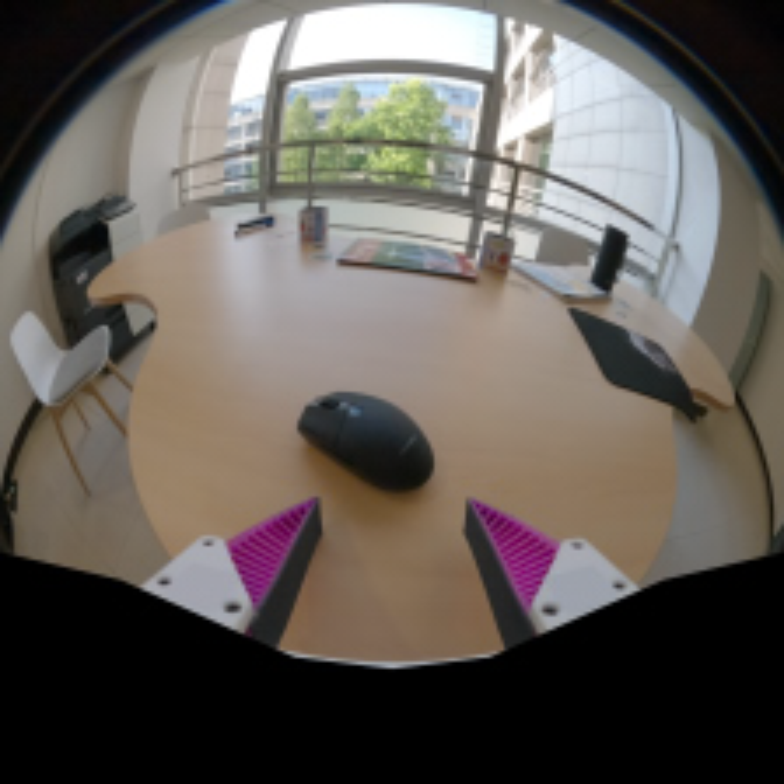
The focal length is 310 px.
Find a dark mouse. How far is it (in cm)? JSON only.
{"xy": [379, 442], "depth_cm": 20.5}
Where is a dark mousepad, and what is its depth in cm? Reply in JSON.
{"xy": [631, 362], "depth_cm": 40.7}
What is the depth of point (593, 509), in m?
0.21
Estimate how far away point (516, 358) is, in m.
0.36
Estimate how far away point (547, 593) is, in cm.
6.9
